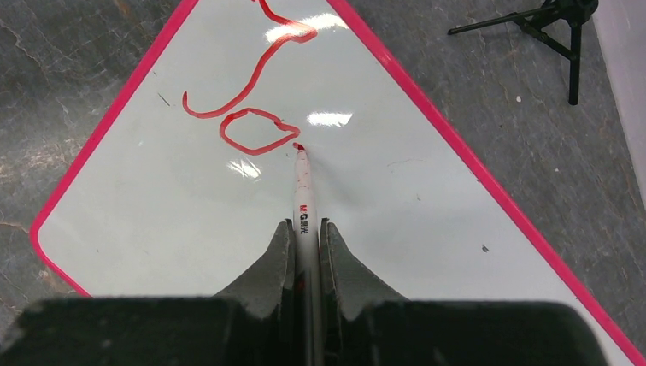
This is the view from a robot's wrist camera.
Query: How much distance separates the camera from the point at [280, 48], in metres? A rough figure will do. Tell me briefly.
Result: Somewhere near 0.17 m.
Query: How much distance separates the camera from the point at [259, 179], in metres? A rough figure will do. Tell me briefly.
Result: Somewhere near 0.20 m.
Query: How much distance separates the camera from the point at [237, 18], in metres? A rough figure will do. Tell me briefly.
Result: Somewhere near 0.17 m.
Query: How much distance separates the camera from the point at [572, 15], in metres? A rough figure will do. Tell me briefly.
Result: Somewhere near 0.38 m.
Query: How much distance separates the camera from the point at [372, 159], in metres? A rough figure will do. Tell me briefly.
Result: Somewhere near 0.18 m.
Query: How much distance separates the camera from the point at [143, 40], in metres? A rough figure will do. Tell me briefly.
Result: Somewhere near 0.31 m.
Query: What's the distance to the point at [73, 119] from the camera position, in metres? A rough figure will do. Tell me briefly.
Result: I'd say 0.30 m.
